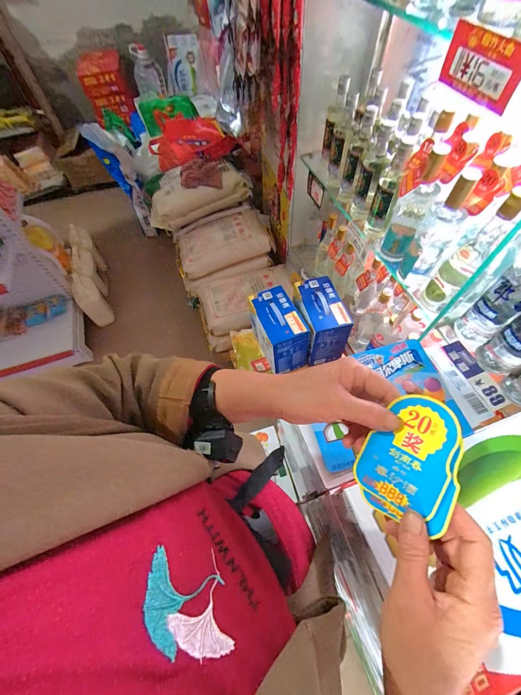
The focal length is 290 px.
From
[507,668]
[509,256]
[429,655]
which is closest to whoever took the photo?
[429,655]

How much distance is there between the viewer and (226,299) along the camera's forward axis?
1249 mm

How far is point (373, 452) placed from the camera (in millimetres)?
263

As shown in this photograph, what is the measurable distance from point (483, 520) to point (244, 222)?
1.302 metres

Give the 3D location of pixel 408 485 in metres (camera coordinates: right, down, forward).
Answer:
(0.125, 0.117, 0.242)

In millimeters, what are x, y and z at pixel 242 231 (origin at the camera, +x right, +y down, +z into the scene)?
(-82, -519, 1284)

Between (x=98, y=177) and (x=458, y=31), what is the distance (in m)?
2.018

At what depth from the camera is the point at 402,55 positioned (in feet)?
2.818

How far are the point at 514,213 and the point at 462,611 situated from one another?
0.534 meters

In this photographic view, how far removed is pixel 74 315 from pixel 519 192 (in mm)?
1696

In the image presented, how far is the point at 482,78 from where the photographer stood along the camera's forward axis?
403 millimetres

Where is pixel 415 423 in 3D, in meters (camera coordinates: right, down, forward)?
(0.136, 0.066, 0.251)

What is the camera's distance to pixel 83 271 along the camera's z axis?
1473mm

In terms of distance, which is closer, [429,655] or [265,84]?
[429,655]

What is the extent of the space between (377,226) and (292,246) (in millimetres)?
594

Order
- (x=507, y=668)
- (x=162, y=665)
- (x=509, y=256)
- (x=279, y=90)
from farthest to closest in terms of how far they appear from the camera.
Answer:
(x=279, y=90) > (x=509, y=256) > (x=507, y=668) > (x=162, y=665)

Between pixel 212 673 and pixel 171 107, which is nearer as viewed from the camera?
pixel 212 673

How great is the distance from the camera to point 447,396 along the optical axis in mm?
611

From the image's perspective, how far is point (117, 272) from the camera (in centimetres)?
154.7

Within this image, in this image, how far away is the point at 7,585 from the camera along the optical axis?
0.441 ft

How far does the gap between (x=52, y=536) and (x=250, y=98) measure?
4.185ft

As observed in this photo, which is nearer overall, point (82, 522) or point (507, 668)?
point (82, 522)

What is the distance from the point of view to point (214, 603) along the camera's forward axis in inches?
7.41
